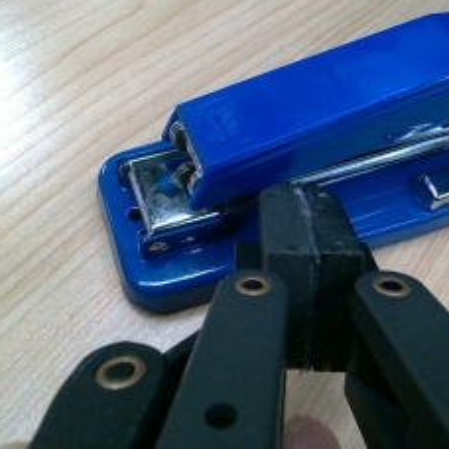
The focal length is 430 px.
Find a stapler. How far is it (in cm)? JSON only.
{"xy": [379, 121], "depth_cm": 9.9}
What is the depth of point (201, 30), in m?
0.18
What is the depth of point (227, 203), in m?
0.10
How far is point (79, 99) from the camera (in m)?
0.15
